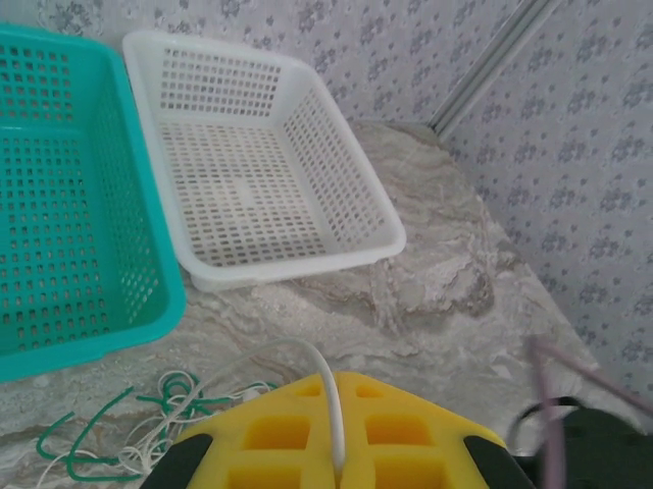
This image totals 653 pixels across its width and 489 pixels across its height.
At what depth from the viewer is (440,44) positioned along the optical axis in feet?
2.379

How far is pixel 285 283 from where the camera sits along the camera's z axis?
1.604ft

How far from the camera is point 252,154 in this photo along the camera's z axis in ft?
1.906

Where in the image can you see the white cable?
(324, 379)

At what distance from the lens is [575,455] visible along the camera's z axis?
0.679 feet

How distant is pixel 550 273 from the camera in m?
0.786

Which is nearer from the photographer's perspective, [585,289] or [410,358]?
[410,358]

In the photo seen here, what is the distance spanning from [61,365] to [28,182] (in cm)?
26.0

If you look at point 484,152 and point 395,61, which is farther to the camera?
point 484,152

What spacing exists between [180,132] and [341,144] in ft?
0.723

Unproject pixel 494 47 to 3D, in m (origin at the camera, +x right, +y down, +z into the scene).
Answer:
(0.321, -0.390, 0.782)

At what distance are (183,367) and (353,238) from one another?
25.3cm

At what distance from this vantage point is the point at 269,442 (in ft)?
0.241

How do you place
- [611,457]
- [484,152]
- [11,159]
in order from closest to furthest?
[611,457], [11,159], [484,152]

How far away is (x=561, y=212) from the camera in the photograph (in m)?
0.756

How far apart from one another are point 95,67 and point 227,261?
10.05 inches

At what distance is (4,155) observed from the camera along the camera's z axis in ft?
1.379

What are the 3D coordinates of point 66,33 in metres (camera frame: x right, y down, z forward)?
(-0.300, -0.241, 0.448)
